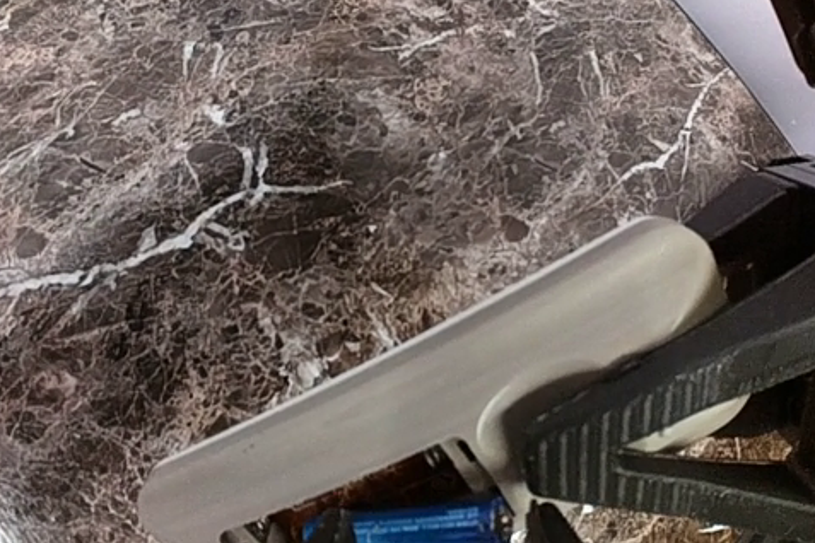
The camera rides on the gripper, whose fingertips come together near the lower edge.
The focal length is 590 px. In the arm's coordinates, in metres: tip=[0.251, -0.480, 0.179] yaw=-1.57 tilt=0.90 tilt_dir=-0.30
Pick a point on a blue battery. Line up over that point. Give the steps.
Blue battery: at (451, 526)
Where the gripper would land: (433, 528)
Offset right in the picture ≈ 0.003 m
Offset up in the picture ≈ 0.001 m
Picture right, in the arm's axes = (cos(yaw), sin(yaw)) = (cos(-1.57), sin(-1.57)) = (0.001, -1.000)
Picture up, in the arm's axes = (-sin(yaw), cos(yaw)) = (1.000, 0.001)
Move = offset right × picture right + offset up × picture up = 0.003 × (0.001, -1.000) + 0.001 × (1.000, 0.001) = (0.001, -0.003) m
New position = tip + move = (0.251, -0.480) + (0.001, -0.003) = (0.252, -0.483) m
Distance to move = √(0.001² + (-0.003)²) = 0.003 m
Lined up already (within 0.02 m)? 0.003 < 0.02, so yes
